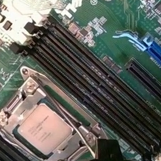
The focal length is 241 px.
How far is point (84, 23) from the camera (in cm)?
18.6
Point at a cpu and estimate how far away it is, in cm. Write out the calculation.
Pixel: (42, 130)
Edge pixels: (28, 116), (60, 145)
Apparent span = sqrt((60 - 28)^2 + (145 - 116)^2) = 43 px
Physical span ≈ 3.9 cm
Depth = focal length * physical span / apparent span = 241 * 3.9 / 43 = 21.9 cm
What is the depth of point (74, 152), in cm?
22.0
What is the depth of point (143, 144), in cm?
20.9
